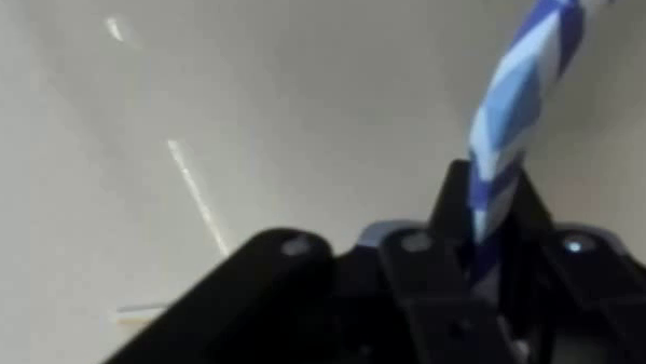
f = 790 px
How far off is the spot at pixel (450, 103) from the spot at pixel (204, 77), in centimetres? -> 8.3 cm
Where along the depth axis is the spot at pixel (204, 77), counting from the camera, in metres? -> 0.223 m
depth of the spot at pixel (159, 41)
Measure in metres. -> 0.216 m
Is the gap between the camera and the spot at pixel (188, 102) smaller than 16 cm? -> no
